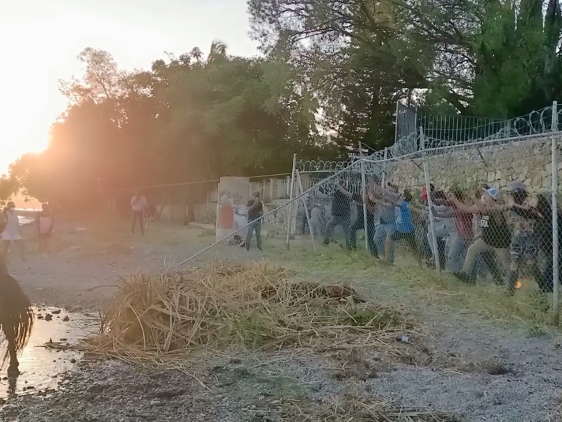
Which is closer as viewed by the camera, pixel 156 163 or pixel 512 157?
pixel 512 157

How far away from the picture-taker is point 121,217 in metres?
30.3

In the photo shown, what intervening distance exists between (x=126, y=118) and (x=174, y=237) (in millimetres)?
16369

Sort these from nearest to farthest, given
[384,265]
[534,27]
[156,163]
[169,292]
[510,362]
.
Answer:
1. [510,362]
2. [169,292]
3. [384,265]
4. [534,27]
5. [156,163]

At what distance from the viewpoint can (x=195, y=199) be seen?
27700 mm

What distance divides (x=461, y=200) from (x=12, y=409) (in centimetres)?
723

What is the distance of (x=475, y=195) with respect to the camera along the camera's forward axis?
30.1 ft

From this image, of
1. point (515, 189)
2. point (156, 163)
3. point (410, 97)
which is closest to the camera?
point (515, 189)

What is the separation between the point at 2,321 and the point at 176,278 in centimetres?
194

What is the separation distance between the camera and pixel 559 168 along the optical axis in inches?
444

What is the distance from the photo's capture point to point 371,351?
18.4 feet

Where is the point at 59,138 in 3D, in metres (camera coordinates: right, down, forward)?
(-13.03, -4.23, 34.83)

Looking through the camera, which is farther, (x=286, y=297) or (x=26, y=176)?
(x=26, y=176)

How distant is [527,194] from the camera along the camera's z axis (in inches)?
312

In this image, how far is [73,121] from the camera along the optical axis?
34129 millimetres

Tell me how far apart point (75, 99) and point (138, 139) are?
17.0ft

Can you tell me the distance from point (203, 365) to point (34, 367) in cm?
153

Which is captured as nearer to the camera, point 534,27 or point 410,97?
point 534,27

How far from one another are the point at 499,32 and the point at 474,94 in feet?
7.82

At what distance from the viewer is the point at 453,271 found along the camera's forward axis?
9.07 m

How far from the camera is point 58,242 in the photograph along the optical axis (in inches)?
719

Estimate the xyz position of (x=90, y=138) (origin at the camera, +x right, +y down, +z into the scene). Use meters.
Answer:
(-10.79, -4.07, 33.49)

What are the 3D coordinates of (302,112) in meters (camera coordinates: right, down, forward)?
(0.76, -3.41, 20.62)
